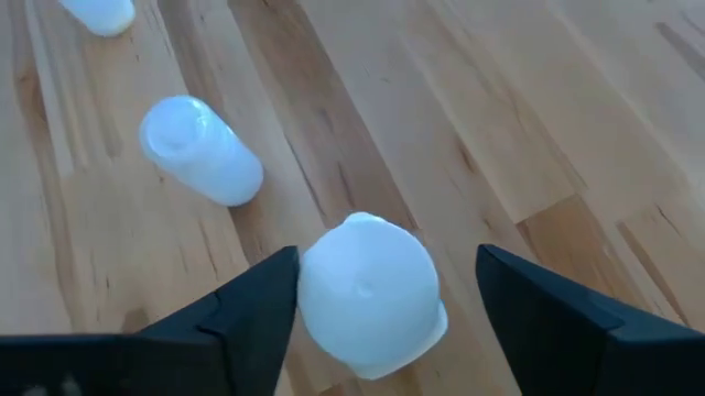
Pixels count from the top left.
Operator: From where this photo was taken, how far away is the surface at (270, 292)?
Robot: around 78 mm
Operator: Please tell me the depth of the surface at (510, 146) as seen from the camera.
Robot: around 193 mm
Operator: Can you measure the surface at (452, 100) to the surface at (510, 146)?
Robot: around 42 mm
Operator: Depth of the surface at (274, 235) from the viewer?
Robot: around 188 mm
Operator: Give me the depth of the surface at (144, 255).
Robot: around 190 mm
Operator: Please compute the straight-line distance between the surface at (270, 292) and the surface at (223, 301).
Robot: around 11 mm
Operator: How far is the surface at (364, 141) from where the picture was taken?
Robot: around 200 mm
Operator: Which sits further from the lens, the surface at (452, 100) or the surface at (223, 301)?
Robot: the surface at (452, 100)
